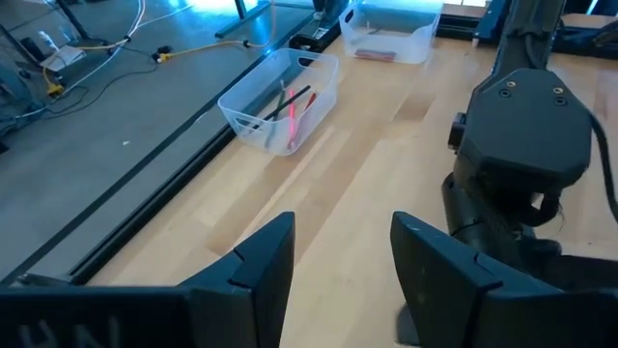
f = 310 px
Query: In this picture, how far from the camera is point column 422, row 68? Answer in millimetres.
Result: The camera is separated from point column 422, row 68 by 654 millimetres.
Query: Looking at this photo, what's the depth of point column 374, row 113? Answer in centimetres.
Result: The camera is separated from point column 374, row 113 by 57.8 centimetres.
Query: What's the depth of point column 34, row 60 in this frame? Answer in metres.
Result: The camera sees point column 34, row 60 at a depth of 2.726 metres.
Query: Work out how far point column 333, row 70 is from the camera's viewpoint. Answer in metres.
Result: Point column 333, row 70 lies at roughly 0.613 metres from the camera.
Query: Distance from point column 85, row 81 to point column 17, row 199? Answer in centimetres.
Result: The actual distance between point column 17, row 199 and point column 85, row 81 is close to 133.6 centimetres.
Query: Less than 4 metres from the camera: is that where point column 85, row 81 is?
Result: yep
